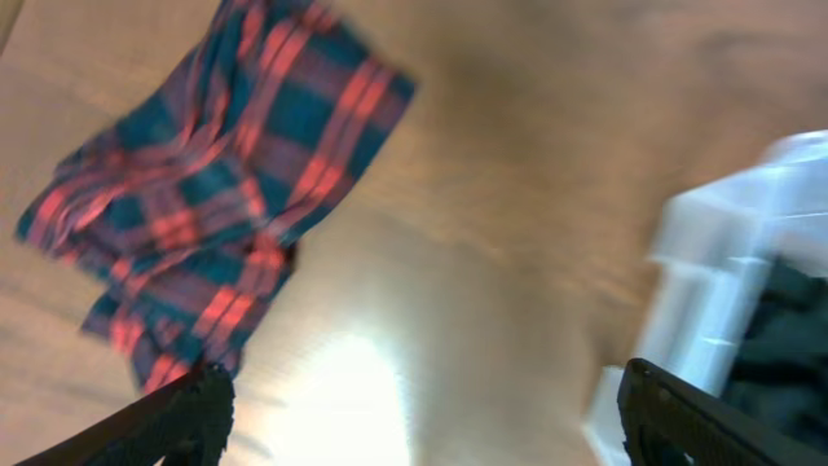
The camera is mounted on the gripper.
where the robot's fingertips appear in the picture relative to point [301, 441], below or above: above
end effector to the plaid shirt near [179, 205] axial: 25.9 centimeters
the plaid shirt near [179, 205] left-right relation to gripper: left
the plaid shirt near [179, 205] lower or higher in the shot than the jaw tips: higher
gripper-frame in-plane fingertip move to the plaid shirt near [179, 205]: 20.2 centimeters to the left and 6.2 centimeters down
